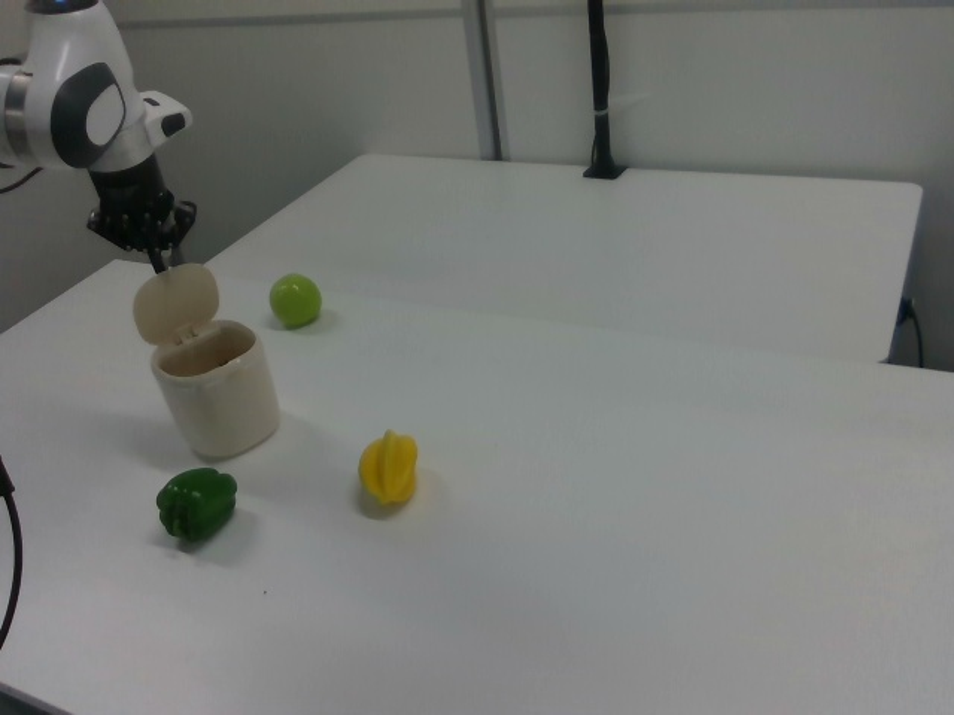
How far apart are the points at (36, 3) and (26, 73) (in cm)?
8.1
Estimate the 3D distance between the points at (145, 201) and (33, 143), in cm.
19.1
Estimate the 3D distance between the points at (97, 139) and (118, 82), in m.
0.086
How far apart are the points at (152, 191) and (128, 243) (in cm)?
10.0
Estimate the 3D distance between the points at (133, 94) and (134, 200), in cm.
12.3
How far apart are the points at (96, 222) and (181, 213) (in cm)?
10.0
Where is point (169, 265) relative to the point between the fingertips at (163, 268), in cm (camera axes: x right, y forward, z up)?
1.2, -1.2, 0.3
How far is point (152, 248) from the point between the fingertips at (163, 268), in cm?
3.8
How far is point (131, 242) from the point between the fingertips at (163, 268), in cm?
5.8
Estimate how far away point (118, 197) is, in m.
1.027
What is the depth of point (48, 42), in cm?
86.3
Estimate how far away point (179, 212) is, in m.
1.090
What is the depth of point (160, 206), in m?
1.073
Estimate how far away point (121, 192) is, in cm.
102.2
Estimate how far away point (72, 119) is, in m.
0.854
